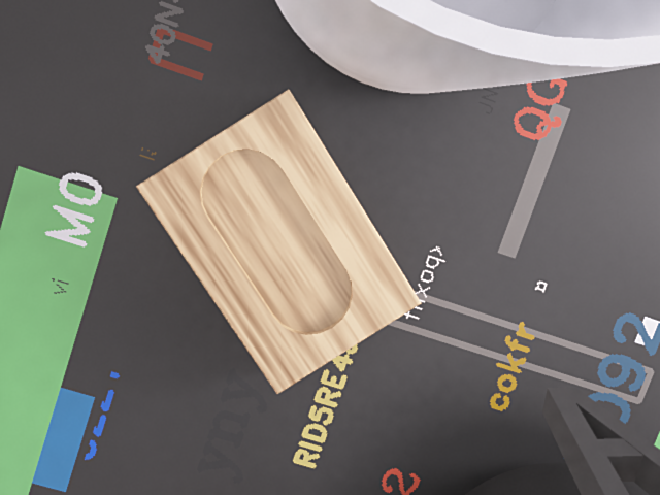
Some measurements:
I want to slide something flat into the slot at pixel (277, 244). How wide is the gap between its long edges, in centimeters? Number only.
3
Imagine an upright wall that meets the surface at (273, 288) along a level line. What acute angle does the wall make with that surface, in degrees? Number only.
90
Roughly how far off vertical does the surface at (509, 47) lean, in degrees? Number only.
90
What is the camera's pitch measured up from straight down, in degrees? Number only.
8
